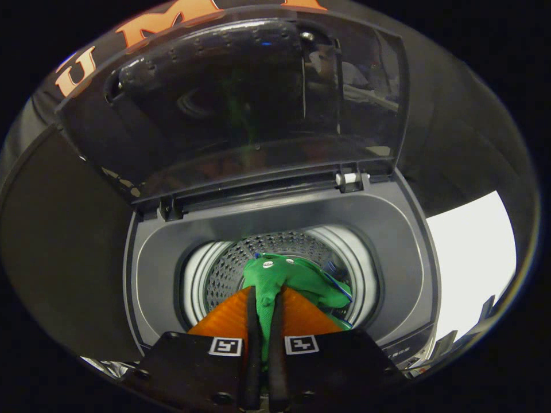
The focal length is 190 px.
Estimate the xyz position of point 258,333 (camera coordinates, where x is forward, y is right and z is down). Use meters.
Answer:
(0.074, -0.008, 0.076)

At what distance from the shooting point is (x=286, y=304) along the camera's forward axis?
0.341ft

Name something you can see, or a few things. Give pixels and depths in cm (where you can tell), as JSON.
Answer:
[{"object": "perforated drum", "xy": [231, 269], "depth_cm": 27.7}, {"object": "green garment", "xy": [294, 278]}, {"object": "top-loading washing machine", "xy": [397, 269], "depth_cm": 18.0}]

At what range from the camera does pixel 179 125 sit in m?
0.155

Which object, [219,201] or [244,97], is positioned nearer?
[244,97]

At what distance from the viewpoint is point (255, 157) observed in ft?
0.666

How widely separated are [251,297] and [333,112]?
0.671 feet

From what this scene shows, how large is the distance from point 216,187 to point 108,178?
17.6cm

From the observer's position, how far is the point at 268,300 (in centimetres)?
10.6

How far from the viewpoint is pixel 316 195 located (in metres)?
0.230

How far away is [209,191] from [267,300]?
0.594ft

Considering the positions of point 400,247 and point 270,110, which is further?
point 400,247

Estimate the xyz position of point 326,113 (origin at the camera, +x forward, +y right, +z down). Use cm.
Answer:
(16.2, 5.4, -11.0)

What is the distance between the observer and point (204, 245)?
11.21 inches

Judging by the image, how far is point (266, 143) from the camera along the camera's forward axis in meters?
0.189

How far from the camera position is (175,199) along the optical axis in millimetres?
239

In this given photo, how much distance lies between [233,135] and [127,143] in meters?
0.133

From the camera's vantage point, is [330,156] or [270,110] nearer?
[270,110]
